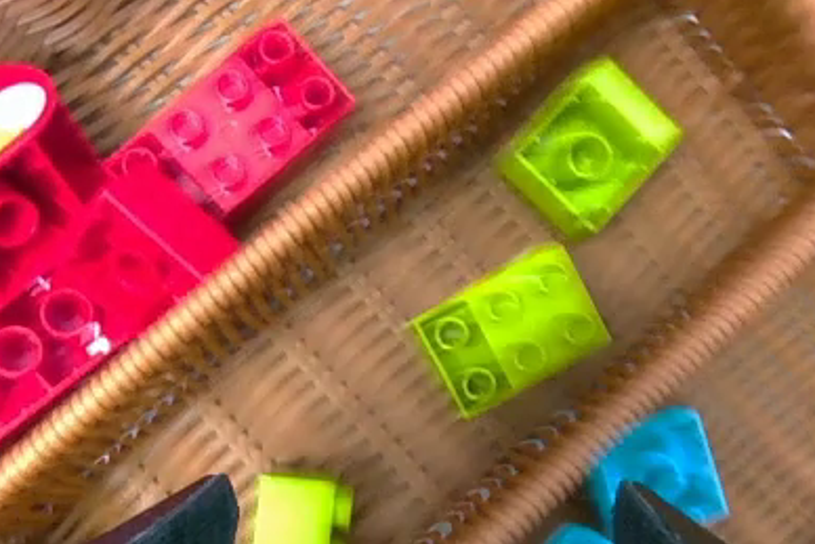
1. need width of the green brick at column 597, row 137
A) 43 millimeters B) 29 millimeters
A
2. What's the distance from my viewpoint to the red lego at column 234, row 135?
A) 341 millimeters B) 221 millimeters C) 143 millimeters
B
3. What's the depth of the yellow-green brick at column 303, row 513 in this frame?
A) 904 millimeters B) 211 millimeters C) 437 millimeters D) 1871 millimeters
B
